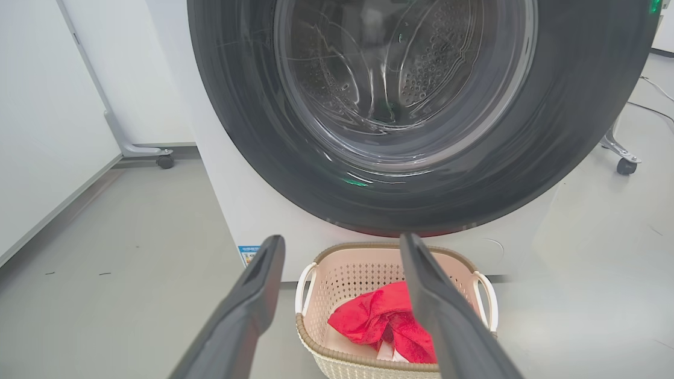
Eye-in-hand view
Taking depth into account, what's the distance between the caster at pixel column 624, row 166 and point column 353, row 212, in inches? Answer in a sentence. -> In the real scene, the caster at pixel column 624, row 166 and point column 353, row 212 are separated by 40.2 inches, point to point.
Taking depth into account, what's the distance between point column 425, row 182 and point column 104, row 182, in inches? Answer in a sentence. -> In the real scene, point column 425, row 182 and point column 104, row 182 are separated by 43.3 inches, point to point.
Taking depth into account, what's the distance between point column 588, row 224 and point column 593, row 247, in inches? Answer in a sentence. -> In the real scene, point column 588, row 224 and point column 593, row 247 are separated by 3.5 inches, point to point.
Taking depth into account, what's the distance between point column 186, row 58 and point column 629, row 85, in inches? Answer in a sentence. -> In the real scene, point column 186, row 58 and point column 629, row 85 are separated by 18.8 inches, point to point.
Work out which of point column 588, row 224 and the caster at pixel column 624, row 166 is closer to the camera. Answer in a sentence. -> Of point column 588, row 224 and the caster at pixel column 624, row 166, the one in front from the camera's view is point column 588, row 224.
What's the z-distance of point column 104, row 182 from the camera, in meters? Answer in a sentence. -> Seen from the camera, point column 104, row 182 lies at a depth of 1.013 meters.
